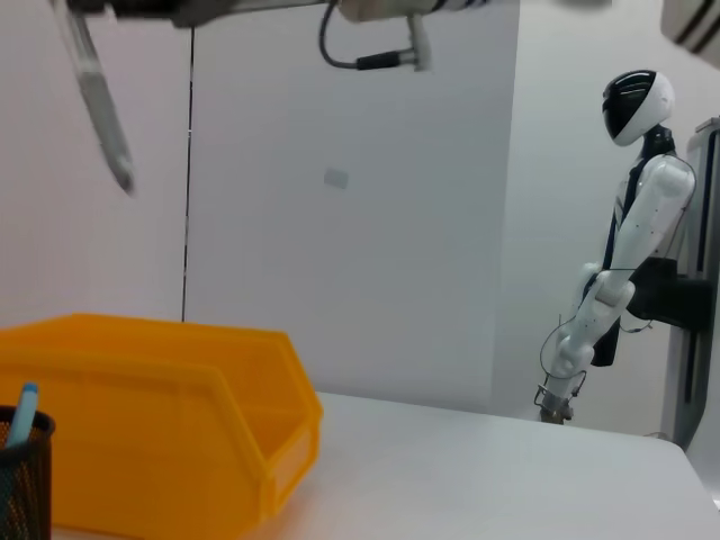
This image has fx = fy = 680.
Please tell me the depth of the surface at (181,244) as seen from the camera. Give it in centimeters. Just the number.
88.3
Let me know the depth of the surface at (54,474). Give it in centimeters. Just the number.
44.4
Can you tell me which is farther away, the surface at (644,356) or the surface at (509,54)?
surface at (644,356)
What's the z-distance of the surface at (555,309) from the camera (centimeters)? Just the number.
237.7
